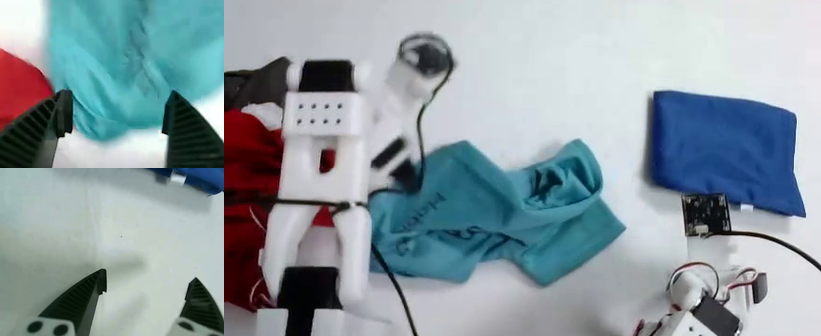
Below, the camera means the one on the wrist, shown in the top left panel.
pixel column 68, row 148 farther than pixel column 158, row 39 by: 4.8 cm
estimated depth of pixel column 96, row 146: 26.3 cm
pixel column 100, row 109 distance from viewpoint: 23.2 cm
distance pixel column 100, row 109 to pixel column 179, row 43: 7.8 cm
